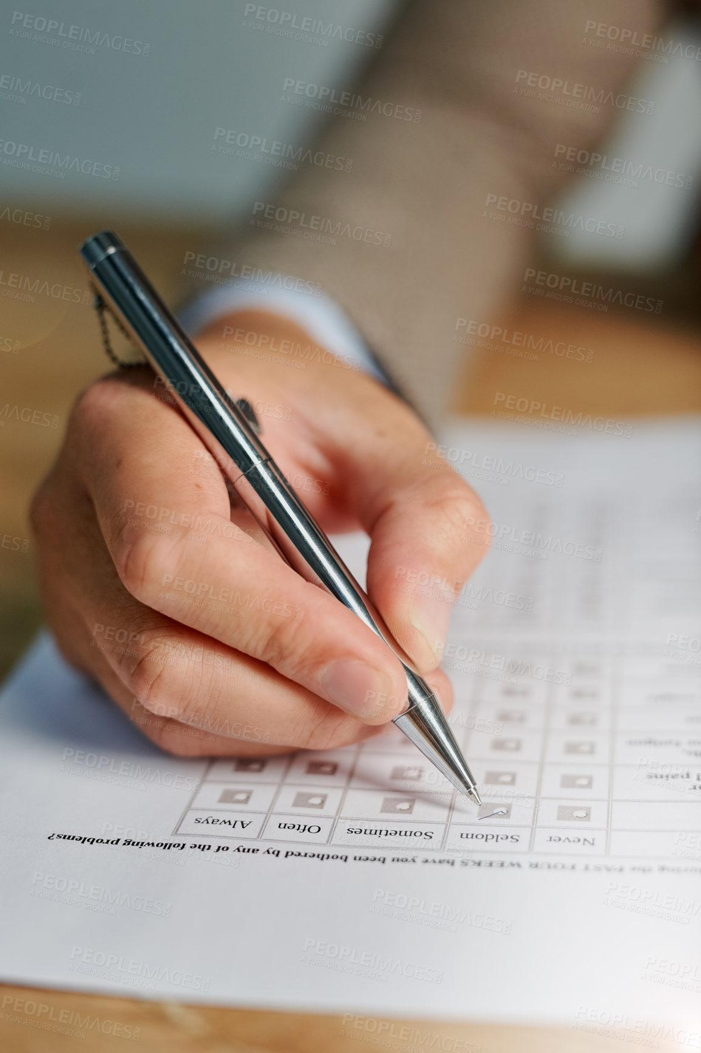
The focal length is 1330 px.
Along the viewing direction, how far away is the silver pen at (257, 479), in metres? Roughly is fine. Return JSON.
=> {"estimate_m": 0.24}
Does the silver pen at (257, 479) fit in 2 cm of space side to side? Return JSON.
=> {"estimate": true}
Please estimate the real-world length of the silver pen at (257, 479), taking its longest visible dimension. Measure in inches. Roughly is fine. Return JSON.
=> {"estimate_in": 5}
